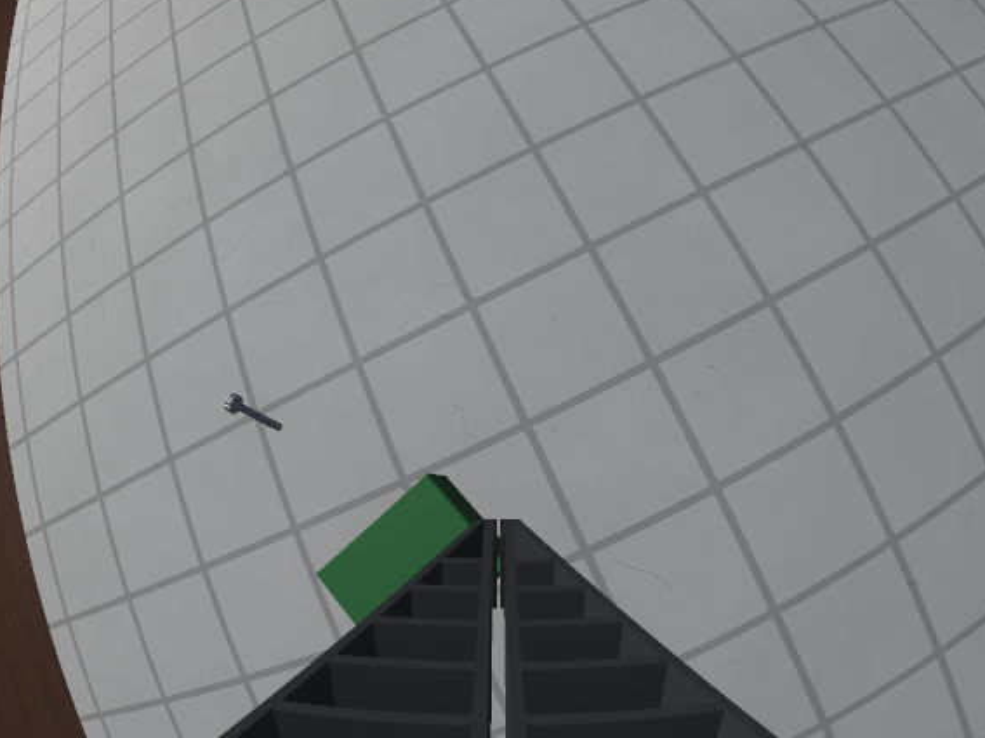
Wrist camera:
Input: Is the box at (398, 546) less than 20 centimeters away from the gripper tips or not? Write 1 for yes and 0 for no.
Output: 1
Input: Along the gripper's pointing direction, how far is the fingertip plane from the bolt at (237, 405), in cm? Leave out the unit.
Output: 13.9
Input: The bolt at (237, 405) sits on which side of the fingers, left or right?
Output: left
Input: Looking down from my wrist, is the spot at pixel (59, 191) off to my left? Write 1 for yes and 0 for no.
Output: 1
Input: Q: lateral offset of the spot at pixel (588, 19) from the end effector's fingertips. Answer in cm. Leave out the unit. Count left as positive.
Output: -4.7
Input: How much more must the gripper move forward for its fingers to be level with the spot at pixel (588, 19), in cm? Leave out the unit.
Output: 19.4
Input: How far ahead, along the approach direction, is the spot at pixel (59, 191) from the gripper fingers, in cm? Leave out the unit.
Output: 23.7
